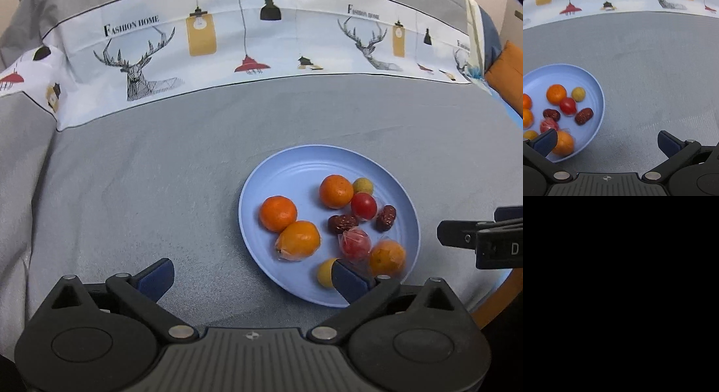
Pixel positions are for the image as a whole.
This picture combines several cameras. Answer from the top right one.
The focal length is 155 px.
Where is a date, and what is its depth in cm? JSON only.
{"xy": [584, 116], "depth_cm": 24.5}
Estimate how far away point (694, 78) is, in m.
0.30
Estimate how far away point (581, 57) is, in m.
0.35
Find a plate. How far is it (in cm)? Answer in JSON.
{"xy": [559, 69], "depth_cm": 30.4}
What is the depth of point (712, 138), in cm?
22.4
